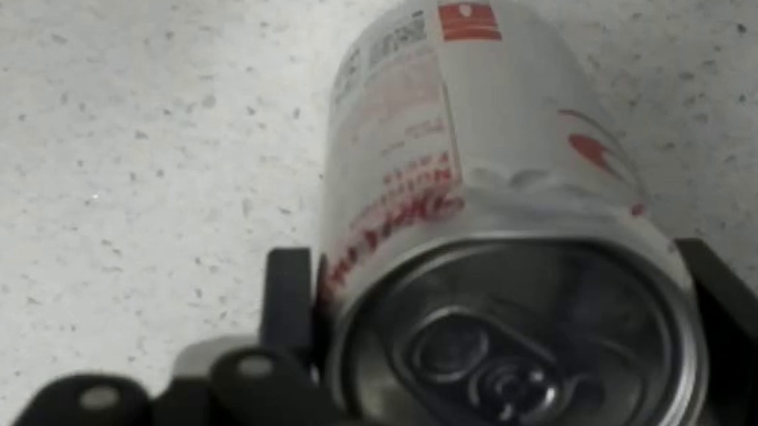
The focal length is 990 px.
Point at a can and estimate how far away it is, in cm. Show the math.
Location: (509, 310)
Opposite edges: (329, 346), (641, 184)
Span in pixels = √((641 - 329)² + (346 - 184)²) = 352 px
True span ≈ 5.4 cm
Distance from the camera = focal length × true span / span in pixels = 990 × 5.4 / 352 = 15.2 cm
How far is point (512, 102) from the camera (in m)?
0.168
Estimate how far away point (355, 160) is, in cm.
17.3
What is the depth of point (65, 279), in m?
0.272
